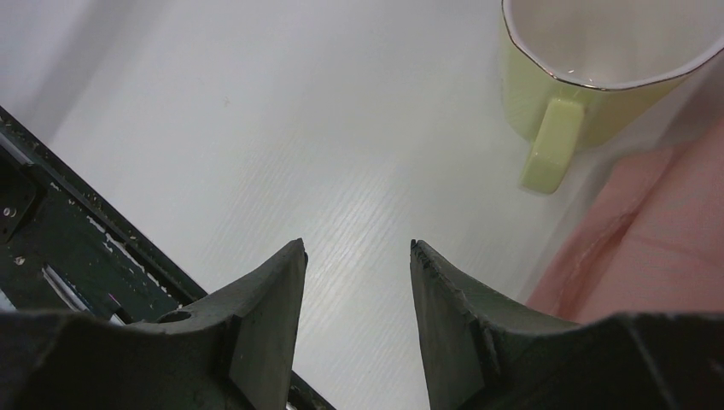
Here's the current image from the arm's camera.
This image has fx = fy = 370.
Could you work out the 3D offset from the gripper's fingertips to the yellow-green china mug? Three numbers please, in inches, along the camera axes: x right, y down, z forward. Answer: (5.9, -4.4, 3.1)
